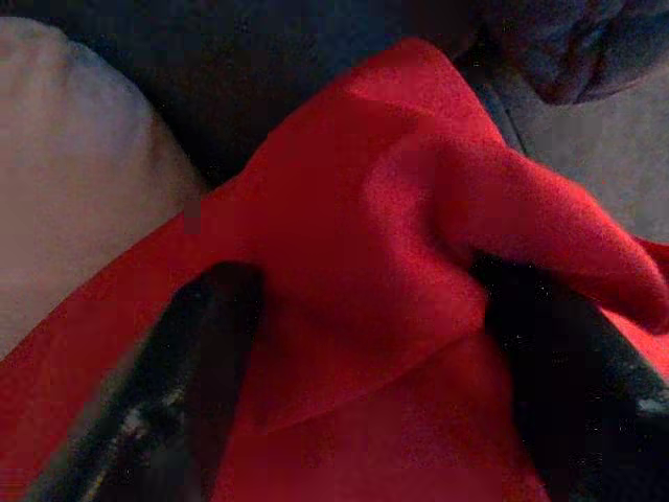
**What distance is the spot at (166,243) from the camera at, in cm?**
about 12.6 centimetres

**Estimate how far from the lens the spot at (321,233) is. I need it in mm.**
about 85 millimetres

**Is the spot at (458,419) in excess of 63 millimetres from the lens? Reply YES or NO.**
YES

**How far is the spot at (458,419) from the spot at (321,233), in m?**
about 0.046 metres

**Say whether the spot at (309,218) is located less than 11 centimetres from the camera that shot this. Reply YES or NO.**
YES

